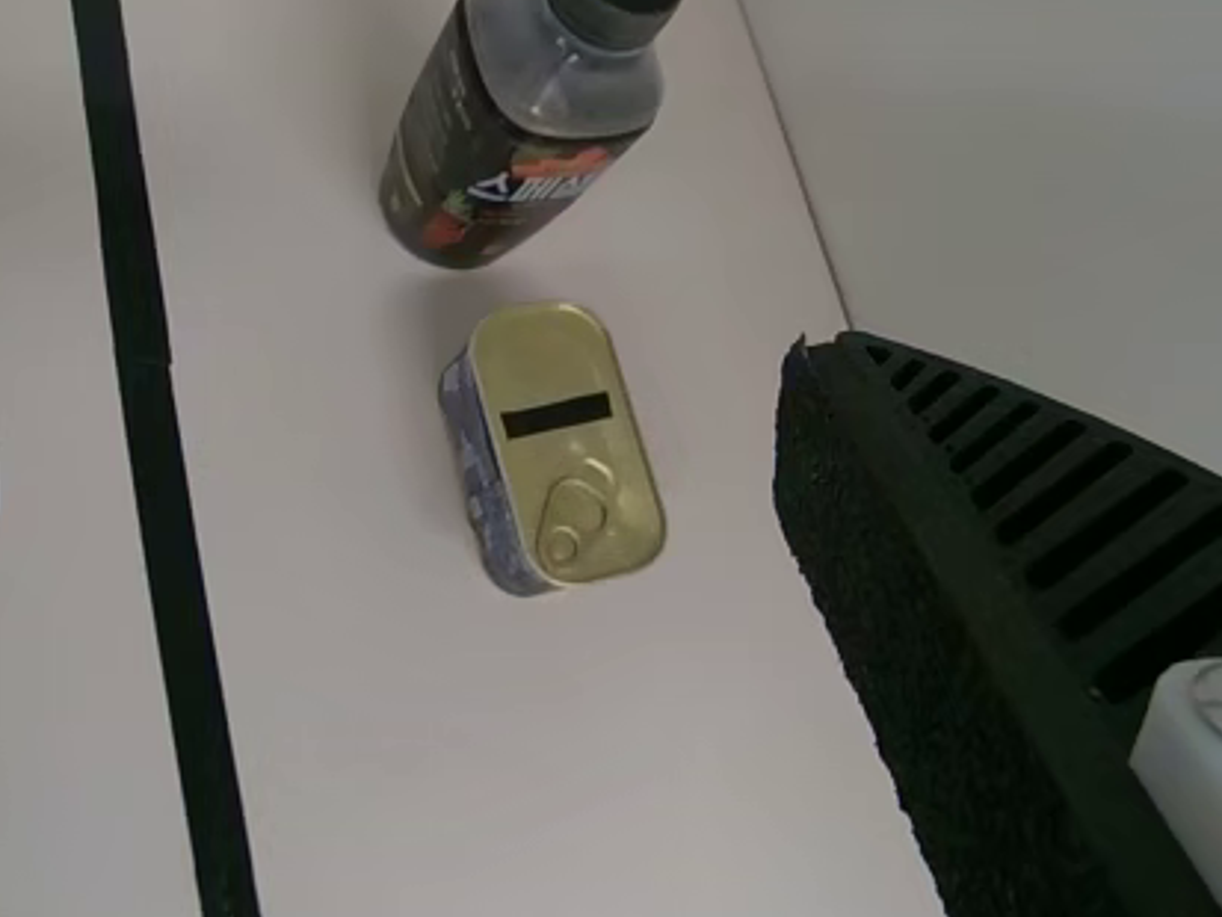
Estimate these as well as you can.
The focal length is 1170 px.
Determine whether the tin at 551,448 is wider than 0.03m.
Yes
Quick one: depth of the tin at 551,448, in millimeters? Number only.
409
